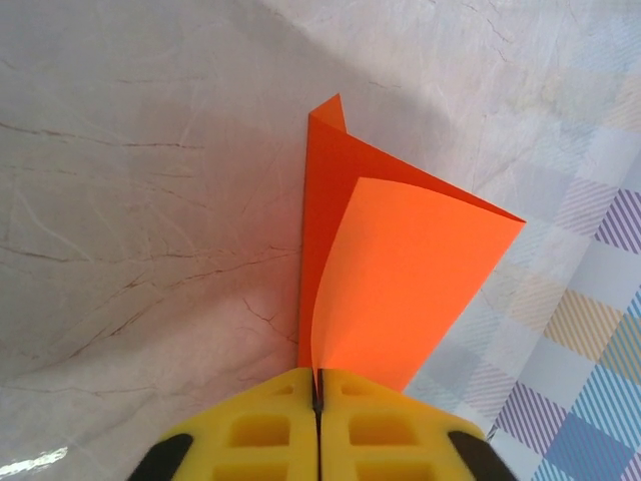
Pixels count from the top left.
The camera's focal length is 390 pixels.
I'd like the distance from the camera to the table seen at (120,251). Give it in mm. roughly 83 millimetres
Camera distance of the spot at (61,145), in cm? roughly 6.8 centimetres
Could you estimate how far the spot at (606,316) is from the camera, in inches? roughly 23.3 inches
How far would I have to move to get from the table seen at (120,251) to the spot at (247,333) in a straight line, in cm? roughly 5.2 centimetres
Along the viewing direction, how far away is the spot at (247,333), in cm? roughly 12.3 centimetres
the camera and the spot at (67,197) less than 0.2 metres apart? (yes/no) yes
